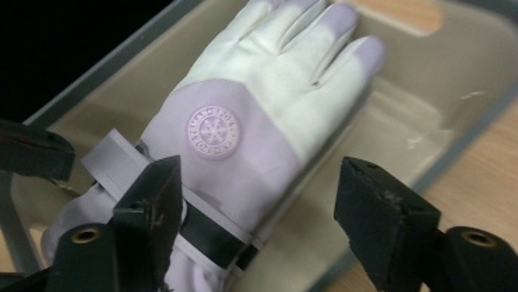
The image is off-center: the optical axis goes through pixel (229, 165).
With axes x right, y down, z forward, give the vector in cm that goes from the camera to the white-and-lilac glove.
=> (2.0, -3.8, 17.2)
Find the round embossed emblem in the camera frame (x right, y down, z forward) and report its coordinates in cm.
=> (-0.9, -2.3, 16.8)
